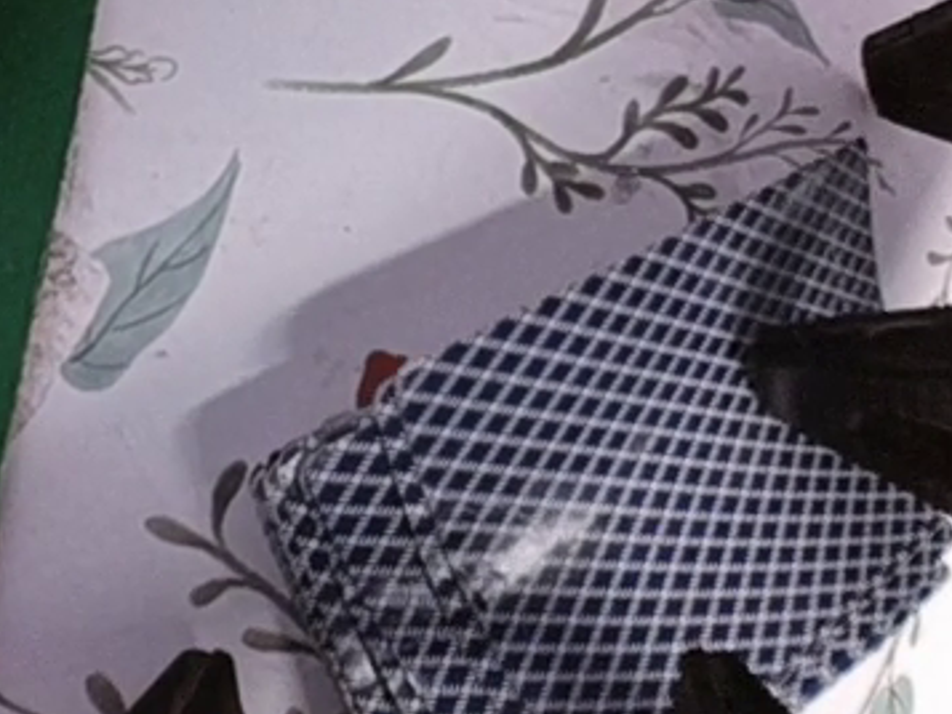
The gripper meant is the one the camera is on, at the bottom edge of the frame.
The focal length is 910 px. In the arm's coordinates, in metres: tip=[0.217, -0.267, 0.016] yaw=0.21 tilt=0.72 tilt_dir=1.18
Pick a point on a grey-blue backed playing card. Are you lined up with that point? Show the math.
Grey-blue backed playing card: at (564, 502)
Spot straight below the gripper: (456, 696)
Offset right in the image: about 0.015 m
Offset up in the image: about 0.021 m
Image right, in the arm's axes = (cos(yaw), sin(yaw)) = (cos(0.21), sin(0.21)) = (0.978, 0.208)
Image up, in the arm's axes = (-sin(yaw), cos(yaw)) = (-0.208, 0.978)
Move = offset right * image right + offset up * image up = 0.015 * (0.978, 0.208) + 0.021 * (-0.208, 0.978) = (0.010, 0.024) m
Goal = tip + move = (0.217, -0.267) + (0.010, 0.024) = (0.227, -0.243) m
Distance to move = sqrt(0.010^2 + 0.024^2) = 0.026 m
Lined up (within 0.02 m)? 0.026 >= 0.02, so no
